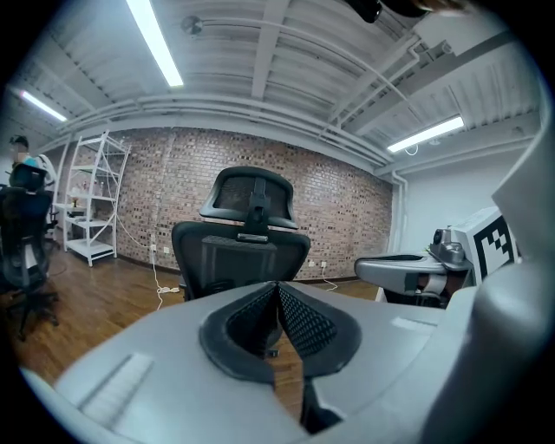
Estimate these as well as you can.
### What distance is the chair located at column 248, row 233 from the camera at in metres?
0.40 meters

### What is the direct line distance between pixel column 218, row 268 and pixel column 167, row 291 in metres?
1.60 meters

### Of pixel column 218, row 268 and pixel column 364, row 237, which lies nearer to the camera?
pixel column 218, row 268

### I'd like the distance from the camera to pixel column 167, row 291. [metres]
1.24 meters

